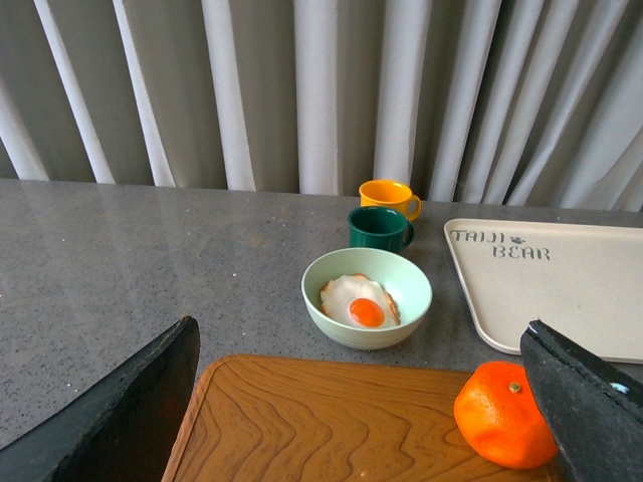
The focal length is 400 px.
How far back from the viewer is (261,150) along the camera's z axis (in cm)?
67.2

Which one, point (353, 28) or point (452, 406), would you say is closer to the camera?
point (452, 406)

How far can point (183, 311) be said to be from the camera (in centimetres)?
43.9

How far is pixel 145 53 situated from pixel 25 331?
40.1cm

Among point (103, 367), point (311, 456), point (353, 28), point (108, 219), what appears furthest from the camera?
point (108, 219)

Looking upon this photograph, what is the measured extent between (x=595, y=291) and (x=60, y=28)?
2.609 feet

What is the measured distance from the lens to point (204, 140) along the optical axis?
696 mm

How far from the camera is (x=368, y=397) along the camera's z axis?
336 mm

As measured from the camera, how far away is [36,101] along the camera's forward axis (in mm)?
671

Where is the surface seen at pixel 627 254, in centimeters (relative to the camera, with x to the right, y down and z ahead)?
(42.5, 1.1, 55.0)

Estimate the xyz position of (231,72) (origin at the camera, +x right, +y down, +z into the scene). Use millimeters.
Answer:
(-129, -253, 580)

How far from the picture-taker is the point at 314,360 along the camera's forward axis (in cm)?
36.9

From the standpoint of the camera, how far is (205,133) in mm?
689

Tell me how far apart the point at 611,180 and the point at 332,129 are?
45.4cm

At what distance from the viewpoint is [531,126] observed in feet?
1.949

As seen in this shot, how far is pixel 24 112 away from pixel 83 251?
316 mm

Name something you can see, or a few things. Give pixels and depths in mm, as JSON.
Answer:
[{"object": "orange", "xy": [502, 418], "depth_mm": 270}]

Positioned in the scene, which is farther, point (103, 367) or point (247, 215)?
point (247, 215)
